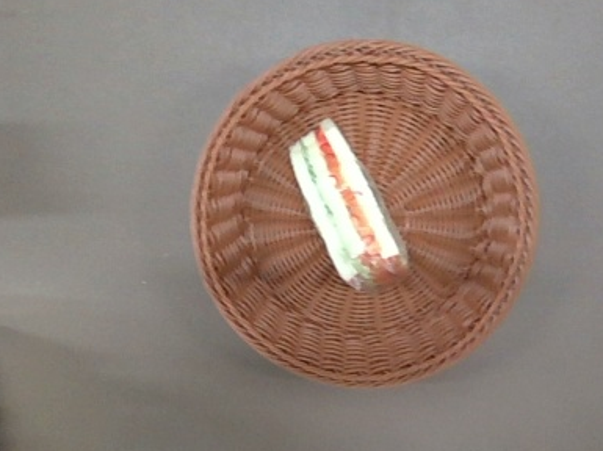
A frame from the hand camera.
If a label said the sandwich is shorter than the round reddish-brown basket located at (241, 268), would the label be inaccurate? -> No.
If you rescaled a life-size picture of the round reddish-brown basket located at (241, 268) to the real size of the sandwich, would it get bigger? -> No.
